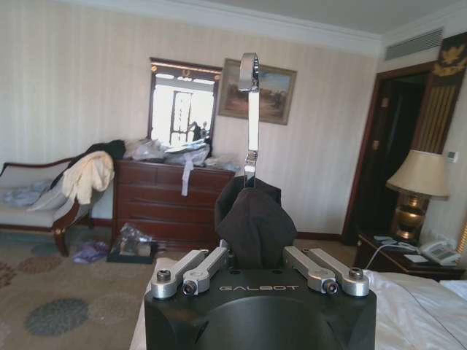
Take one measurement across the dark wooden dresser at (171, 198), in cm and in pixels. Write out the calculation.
Physical size ≈ 82.8 cm
Opposite edges: (167, 245), (175, 166)
Size in the image = √((175 - 167)² + (245 - 166)²) = 79 px
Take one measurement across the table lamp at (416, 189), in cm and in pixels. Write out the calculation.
Physical size ≈ 58.6 cm
Opposite edges: (396, 218), (441, 155)
Size in the image = √((441 - 396)² + (218 - 155)²) = 77 px
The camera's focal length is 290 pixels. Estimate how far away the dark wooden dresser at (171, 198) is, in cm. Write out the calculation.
Distance = focal length · physical size / size in the image = 290 · 82.8 / 79 = 303.9 cm
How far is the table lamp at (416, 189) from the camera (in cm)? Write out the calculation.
Distance = focal length · physical size / size in the image = 290 · 58.6 / 77 = 220.7 cm
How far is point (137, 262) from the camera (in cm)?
263.8
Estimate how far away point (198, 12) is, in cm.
298.1
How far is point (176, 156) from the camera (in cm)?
284.1
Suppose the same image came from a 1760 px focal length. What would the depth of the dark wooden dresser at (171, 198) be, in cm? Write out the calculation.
Distance = focal length · physical size / size in the image = 1760 · 82.8 / 79 = 1844.7 cm
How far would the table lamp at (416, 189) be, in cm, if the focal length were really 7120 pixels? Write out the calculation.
Distance = focal length · physical size / size in the image = 7120 · 58.6 / 77 = 5418.6 cm
